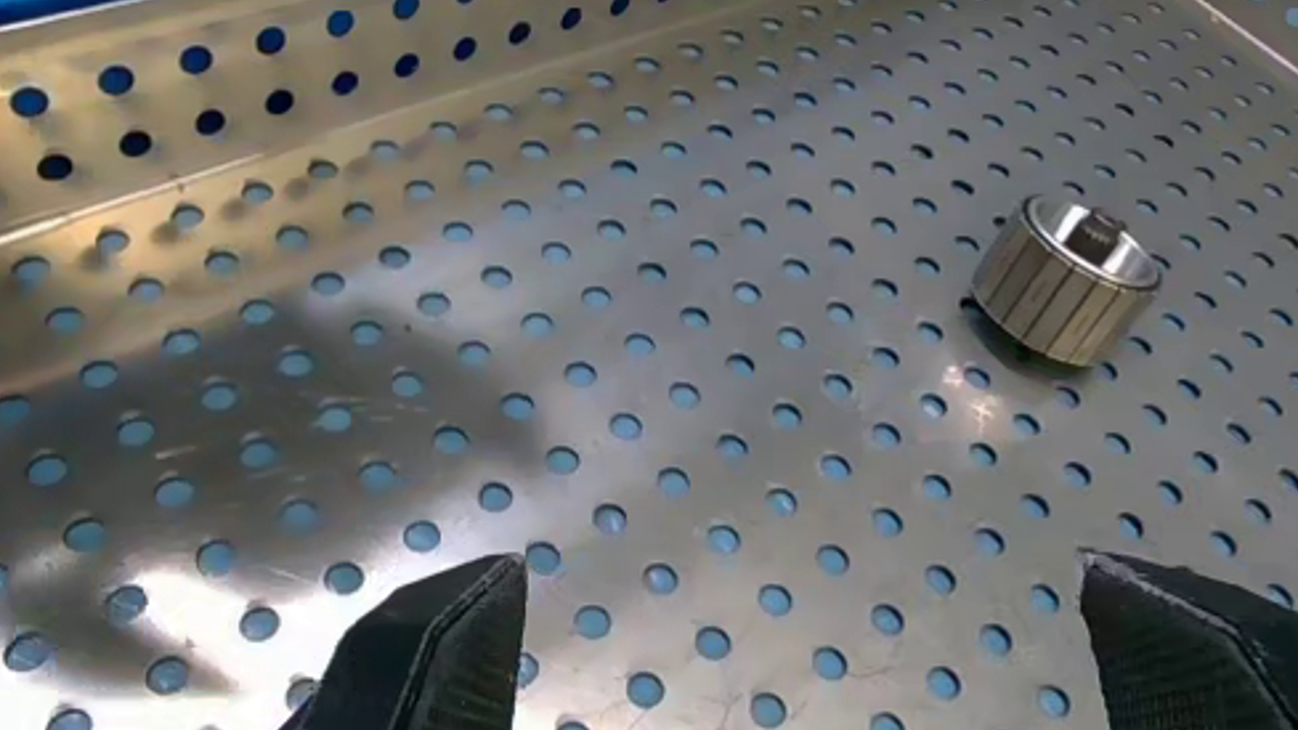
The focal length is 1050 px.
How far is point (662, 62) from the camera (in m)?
0.267
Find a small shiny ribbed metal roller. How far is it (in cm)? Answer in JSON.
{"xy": [1063, 280], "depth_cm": 21.7}
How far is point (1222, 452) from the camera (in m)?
0.232
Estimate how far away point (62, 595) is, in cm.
16.1
